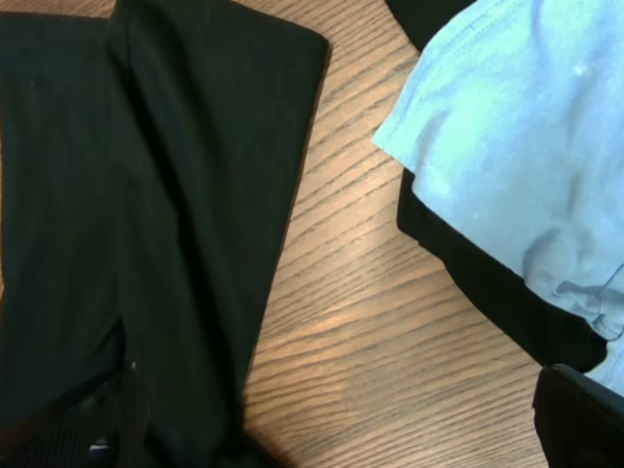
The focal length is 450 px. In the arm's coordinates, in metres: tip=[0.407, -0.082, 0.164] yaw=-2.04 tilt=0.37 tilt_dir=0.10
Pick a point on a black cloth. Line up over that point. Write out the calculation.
Black cloth: pixel (157, 98)
Going straight down, the gripper lands at: (400, 250)
Error right in the picture ≈ -0.155 m
Error up in the picture ≈ 0.091 m
Picture right, in the arm's axes = (cos(yaw), sin(yaw)) = (cos(-2.04), sin(-2.04)) = (-0.452, -0.892)
Picture up, in the arm's axes = (-sin(yaw), cos(yaw)) = (0.892, -0.452)
Move = error right * picture right + error up * picture up = -0.155 * (-0.452, -0.892) + 0.091 * (0.892, -0.452) = (0.151, 0.097) m
Target = tip + move = (0.407, -0.082) + (0.151, 0.097) = (0.558, 0.015) m
Distance to move = sqrt(0.151^2 + 0.097^2) = 0.179 m
Lined up to begin with (within 0.02 m)? 0.179 >= 0.02, so no
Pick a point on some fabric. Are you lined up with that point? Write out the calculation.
Fabric: pixel (550, 128)
Going straight down, the gripper lands at: (400, 250)
Error right in the picture ≈ 0.072 m
Error up in the picture ≈ 0.067 m
Picture right, in the arm's axes = (cos(yaw), sin(yaw)) = (cos(-2.04), sin(-2.04)) = (-0.452, -0.892)
Picture up, in the arm's axes = (-sin(yaw), cos(yaw)) = (0.892, -0.452)
Move = error right * picture right + error up * picture up = 0.072 * (-0.452, -0.892) + 0.067 * (0.892, -0.452) = (0.027, -0.095) m
Target = tip + move = (0.407, -0.082) + (0.027, -0.095) = (0.434, -0.177) m
Distance to move = sqrt(0.027^2 + (-0.095)^2) = 0.099 m
Lined up (within 0.02 m)? 0.099 >= 0.02, so no
